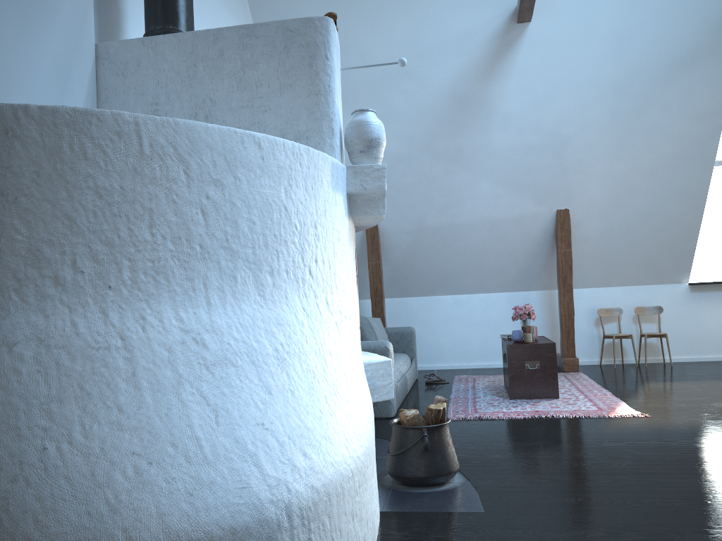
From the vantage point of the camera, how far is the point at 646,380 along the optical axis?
6.30 meters

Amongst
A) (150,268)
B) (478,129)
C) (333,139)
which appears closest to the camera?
(150,268)

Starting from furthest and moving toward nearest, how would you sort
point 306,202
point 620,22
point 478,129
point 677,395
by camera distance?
point 478,129, point 620,22, point 677,395, point 306,202

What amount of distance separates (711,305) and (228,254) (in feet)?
23.6

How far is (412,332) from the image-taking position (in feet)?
23.5

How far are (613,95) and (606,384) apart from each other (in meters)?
2.88

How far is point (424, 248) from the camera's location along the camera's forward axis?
767cm

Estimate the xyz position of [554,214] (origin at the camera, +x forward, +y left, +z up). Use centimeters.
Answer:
(719, -222, 64)

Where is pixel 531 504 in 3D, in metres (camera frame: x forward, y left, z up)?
(2.82, -0.77, -1.06)

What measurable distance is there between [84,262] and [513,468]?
2.53 meters

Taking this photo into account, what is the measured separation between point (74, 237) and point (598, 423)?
3781 millimetres

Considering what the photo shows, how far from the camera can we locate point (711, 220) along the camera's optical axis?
2208cm

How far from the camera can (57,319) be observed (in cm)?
180

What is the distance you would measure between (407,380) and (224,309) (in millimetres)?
4327

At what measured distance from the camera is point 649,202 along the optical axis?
274 inches

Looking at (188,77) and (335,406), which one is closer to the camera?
(335,406)

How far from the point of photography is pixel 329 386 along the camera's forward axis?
7.47ft

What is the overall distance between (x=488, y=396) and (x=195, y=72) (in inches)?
156

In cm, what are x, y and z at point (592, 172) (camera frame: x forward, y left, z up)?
(681, -252, 107)

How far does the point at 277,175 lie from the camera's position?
2.33m

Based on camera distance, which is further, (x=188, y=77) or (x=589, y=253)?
(x=589, y=253)

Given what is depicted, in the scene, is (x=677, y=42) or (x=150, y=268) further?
(x=677, y=42)

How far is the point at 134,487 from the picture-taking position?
159 cm
